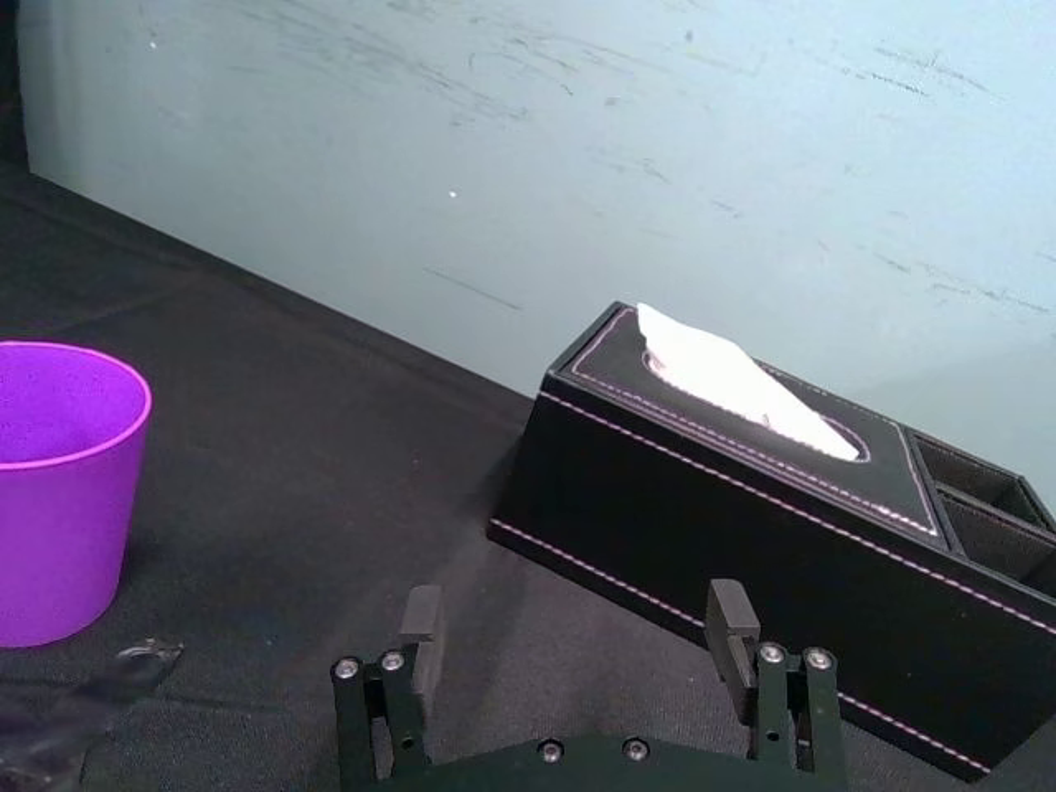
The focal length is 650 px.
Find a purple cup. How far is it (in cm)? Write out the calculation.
Pixel: (75, 405)
Endpoints: (75, 347), (75, 632)
Apparent span = 632 − 347 = 285 px
Real span ≈ 9.4 cm
Depth = focal length × real span ÷ apparent span = 650 × 9.4 ÷ 285 = 21.4 cm
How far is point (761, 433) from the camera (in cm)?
28.2
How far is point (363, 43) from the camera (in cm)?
65.1
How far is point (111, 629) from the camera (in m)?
0.218
